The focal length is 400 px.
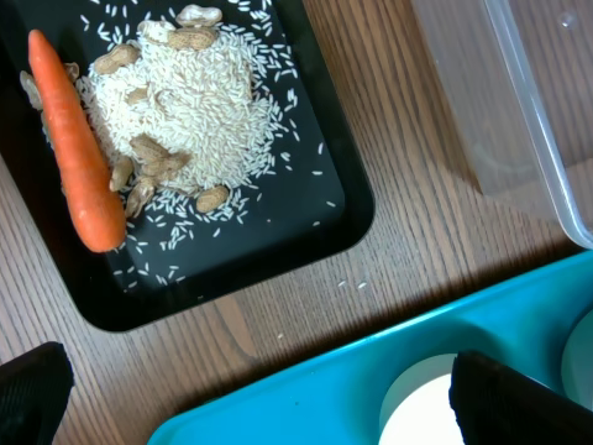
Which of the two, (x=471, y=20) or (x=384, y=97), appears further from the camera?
(x=384, y=97)

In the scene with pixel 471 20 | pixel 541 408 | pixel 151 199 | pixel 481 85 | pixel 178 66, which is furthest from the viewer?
pixel 151 199

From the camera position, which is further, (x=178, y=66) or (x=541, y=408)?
(x=178, y=66)

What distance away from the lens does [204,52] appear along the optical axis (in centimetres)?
23.8

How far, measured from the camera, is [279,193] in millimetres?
262

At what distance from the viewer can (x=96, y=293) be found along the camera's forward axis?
0.248 metres

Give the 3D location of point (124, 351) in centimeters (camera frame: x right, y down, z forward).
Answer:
(-12.5, 9.3, 28.0)

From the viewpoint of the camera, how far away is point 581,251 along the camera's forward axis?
280mm

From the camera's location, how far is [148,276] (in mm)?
268

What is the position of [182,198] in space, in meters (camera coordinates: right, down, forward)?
(-0.075, -0.016, 0.258)

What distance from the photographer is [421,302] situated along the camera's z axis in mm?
282

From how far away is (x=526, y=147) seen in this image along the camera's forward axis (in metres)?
0.179

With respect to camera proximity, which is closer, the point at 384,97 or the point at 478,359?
the point at 478,359

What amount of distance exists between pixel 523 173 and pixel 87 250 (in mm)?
252

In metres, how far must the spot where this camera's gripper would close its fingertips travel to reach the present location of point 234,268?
0.176

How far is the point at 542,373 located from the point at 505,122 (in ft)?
0.636

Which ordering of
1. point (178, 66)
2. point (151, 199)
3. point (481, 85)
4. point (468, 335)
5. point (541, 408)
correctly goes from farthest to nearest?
1. point (468, 335)
2. point (151, 199)
3. point (178, 66)
4. point (481, 85)
5. point (541, 408)

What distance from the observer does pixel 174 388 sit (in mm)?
286

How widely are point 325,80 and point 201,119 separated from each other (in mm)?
77

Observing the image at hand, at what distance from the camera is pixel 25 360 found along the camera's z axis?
0.249 ft

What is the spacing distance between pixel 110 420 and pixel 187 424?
6.0 cm

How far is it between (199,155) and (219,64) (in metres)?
0.056

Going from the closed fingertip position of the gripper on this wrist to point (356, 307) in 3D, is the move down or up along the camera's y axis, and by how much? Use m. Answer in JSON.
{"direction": "down", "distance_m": 0.024}

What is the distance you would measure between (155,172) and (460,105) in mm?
191

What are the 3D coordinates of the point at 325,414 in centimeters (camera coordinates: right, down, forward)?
(2.0, 13.8, 29.0)

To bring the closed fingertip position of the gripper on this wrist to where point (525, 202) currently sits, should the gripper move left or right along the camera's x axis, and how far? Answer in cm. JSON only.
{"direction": "right", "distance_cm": 12.2}

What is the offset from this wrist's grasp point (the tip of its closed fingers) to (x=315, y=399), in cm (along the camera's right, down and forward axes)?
(2.2, 9.3, 19.3)
